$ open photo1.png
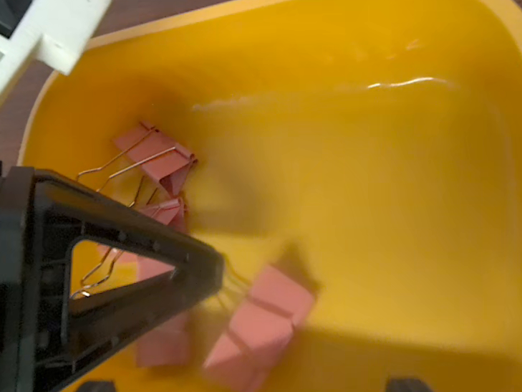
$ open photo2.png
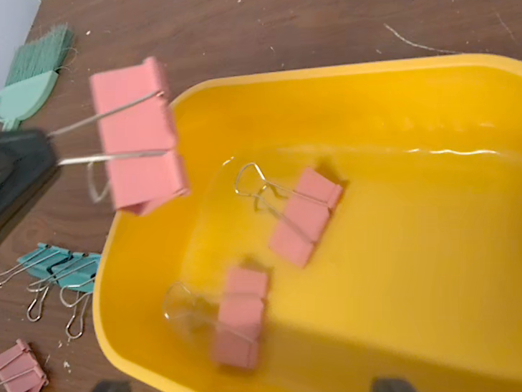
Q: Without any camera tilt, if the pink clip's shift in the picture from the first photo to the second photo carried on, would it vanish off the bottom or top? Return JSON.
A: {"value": "top"}
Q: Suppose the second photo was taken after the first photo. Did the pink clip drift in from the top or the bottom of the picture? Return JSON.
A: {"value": "the bottom"}
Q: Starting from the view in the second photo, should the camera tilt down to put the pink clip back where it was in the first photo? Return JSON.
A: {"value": "no"}
